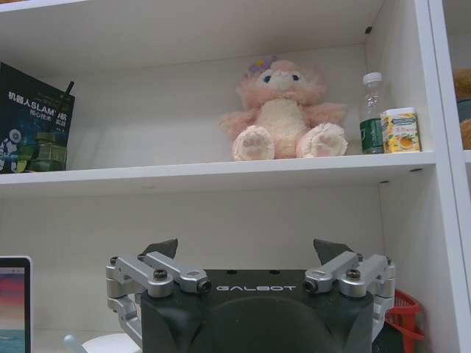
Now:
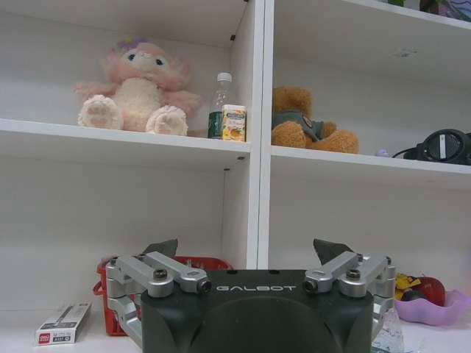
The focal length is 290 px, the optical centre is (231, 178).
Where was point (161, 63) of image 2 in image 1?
[297, 78]
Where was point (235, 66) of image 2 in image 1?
[376, 63]
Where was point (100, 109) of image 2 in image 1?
[255, 140]
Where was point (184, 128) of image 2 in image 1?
[344, 145]
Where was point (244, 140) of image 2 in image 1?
[420, 149]
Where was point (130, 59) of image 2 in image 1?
[266, 81]
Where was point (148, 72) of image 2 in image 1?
[286, 91]
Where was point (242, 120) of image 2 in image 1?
[413, 124]
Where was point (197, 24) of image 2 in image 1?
[327, 27]
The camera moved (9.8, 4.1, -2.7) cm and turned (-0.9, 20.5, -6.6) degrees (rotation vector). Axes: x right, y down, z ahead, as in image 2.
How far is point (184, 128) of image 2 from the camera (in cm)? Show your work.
In image 1: (344, 145)
Lens distortion: small
Corrected for the turn = (344, 145) rotated by (0.9, -20.5, 6.6) degrees = (238, 149)
Disparity in x = 238 - 184 = 54 px
Pixels from centre = 238 - 231 = 7 px
Depth = (focal length · move right - pixels from centre · move ahead) / disparity = (290 · 9.8 - 7 · (-2.7)) / 54 = (2842 - (-18.9)) / 54 = 2860.9 / 54 = 53.0 cm
